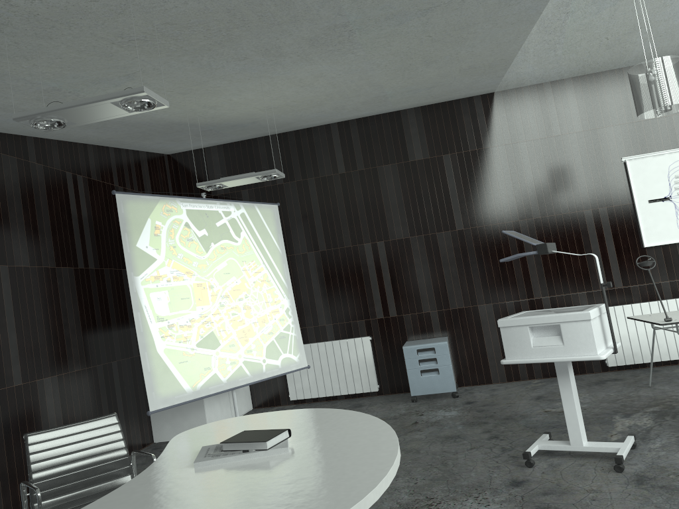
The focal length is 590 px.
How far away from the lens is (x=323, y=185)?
276 inches

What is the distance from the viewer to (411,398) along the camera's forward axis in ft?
20.1

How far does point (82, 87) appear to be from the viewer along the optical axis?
12.0 ft

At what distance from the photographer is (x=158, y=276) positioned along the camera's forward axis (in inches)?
195

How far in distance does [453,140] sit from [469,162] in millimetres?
306

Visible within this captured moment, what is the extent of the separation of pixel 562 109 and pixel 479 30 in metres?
3.09

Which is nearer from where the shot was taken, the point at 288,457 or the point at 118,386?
the point at 288,457

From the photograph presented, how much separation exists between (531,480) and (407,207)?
152 inches

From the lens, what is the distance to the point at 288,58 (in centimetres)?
381

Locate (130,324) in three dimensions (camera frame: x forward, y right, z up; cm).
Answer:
(584, -208, -69)

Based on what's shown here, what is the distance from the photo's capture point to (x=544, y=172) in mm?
6541

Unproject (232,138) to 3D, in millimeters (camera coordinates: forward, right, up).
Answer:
(6926, -1261, 1371)

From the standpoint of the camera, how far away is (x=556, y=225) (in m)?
6.48

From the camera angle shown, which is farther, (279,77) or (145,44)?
(279,77)

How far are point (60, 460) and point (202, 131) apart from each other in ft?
12.8

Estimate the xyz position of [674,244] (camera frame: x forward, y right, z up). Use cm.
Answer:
(624, 355, 10)

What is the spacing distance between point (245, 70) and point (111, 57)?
38.3 inches

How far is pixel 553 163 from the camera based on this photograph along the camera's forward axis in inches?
257

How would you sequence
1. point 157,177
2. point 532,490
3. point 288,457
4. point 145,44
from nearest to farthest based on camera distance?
point 288,457 → point 145,44 → point 532,490 → point 157,177

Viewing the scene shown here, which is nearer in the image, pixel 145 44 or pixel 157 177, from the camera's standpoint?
pixel 145 44

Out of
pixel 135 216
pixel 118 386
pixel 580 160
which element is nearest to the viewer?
pixel 135 216

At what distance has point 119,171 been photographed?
6177 mm

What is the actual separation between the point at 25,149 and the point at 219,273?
6.26ft
